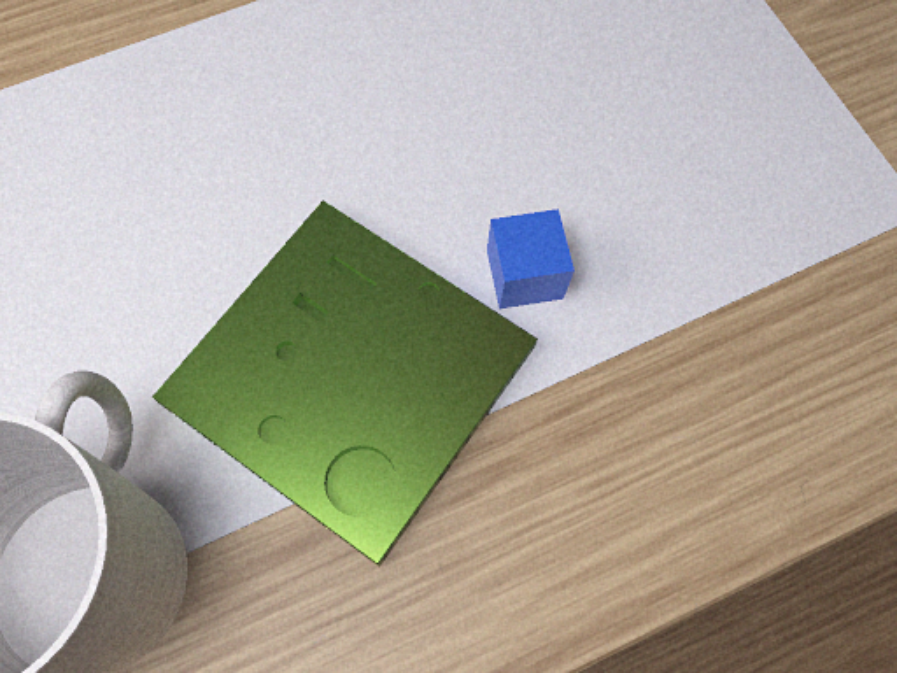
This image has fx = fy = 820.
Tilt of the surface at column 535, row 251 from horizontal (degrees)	0
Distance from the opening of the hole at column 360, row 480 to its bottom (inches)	0.3
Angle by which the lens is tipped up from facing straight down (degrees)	21
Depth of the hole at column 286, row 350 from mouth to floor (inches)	0.2
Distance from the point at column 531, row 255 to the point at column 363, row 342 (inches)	3.5
